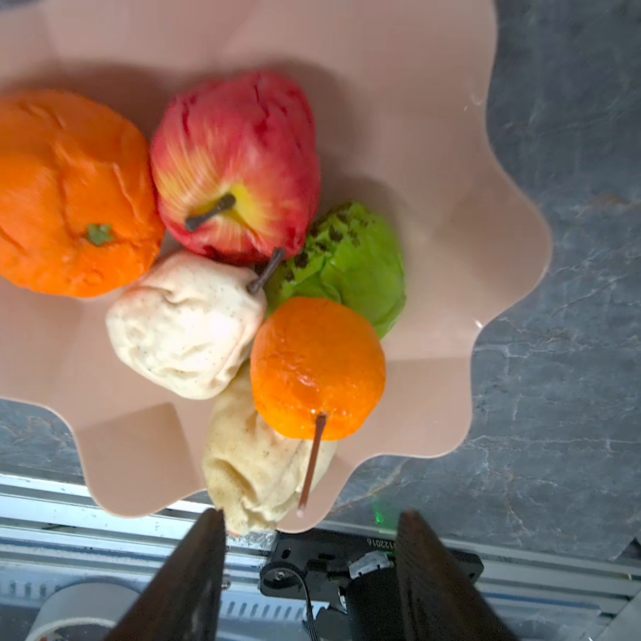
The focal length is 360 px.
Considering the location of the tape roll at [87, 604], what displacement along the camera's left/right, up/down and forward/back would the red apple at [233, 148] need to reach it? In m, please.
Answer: 0.15 meters to the left, 0.26 meters down, 0.16 meters forward.
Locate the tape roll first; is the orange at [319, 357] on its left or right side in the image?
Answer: Right.
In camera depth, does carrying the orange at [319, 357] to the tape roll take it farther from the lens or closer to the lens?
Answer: Farther.
